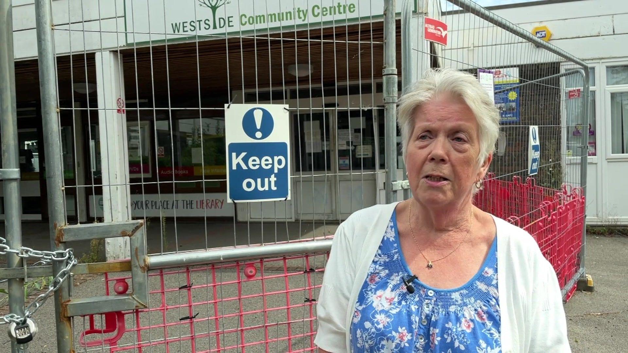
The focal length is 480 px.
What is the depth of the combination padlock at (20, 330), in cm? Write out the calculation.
Endpoints: (8, 330), (37, 330)
Real size ≈ 12.8 cm
Size in pixels = 37 - 8 = 29 px
Depth = focal length · real size / size in pixels = 480 · 12.8 / 29 = 211.9 cm
